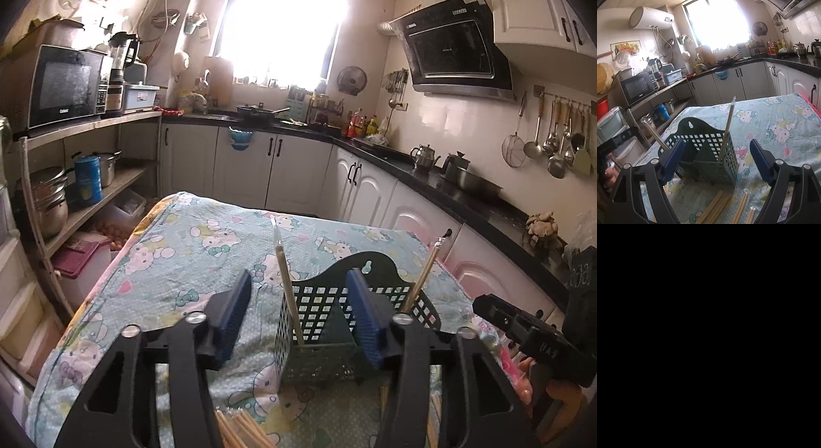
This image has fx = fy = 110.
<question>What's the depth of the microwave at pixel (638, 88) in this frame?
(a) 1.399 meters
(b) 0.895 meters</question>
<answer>(b)</answer>
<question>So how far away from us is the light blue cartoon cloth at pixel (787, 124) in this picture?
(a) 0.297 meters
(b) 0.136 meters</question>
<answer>(a)</answer>
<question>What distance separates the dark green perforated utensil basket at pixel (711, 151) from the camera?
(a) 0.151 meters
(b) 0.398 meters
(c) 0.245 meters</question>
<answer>(c)</answer>
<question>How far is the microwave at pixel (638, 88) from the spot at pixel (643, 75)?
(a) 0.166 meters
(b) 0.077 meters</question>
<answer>(a)</answer>
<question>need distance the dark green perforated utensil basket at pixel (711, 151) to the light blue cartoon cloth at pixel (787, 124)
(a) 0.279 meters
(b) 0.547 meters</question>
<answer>(a)</answer>
